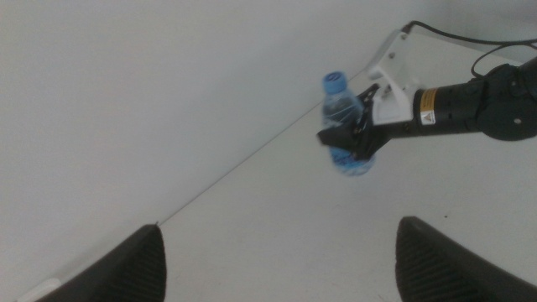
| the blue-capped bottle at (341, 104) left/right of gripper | right |
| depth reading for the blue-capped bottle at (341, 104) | 0.494 m |
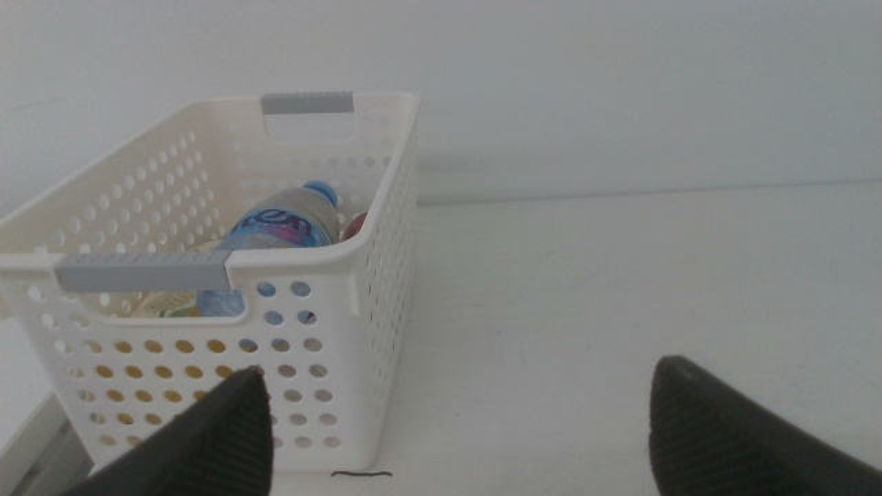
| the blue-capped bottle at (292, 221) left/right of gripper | left |
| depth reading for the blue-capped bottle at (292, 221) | 0.371 m |
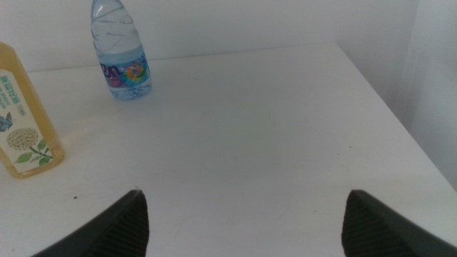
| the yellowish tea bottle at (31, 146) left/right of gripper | left |
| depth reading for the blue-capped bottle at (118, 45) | 0.449 m |
